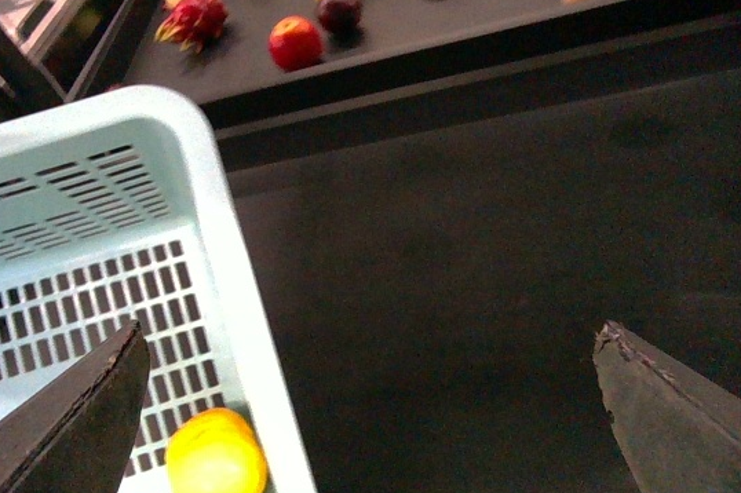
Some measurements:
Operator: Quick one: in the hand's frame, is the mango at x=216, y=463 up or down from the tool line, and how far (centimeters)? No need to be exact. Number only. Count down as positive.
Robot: 25
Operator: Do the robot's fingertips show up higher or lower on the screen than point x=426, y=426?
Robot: higher
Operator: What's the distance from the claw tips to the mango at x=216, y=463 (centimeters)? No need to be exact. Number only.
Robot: 30
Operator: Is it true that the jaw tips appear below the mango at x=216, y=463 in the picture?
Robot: no
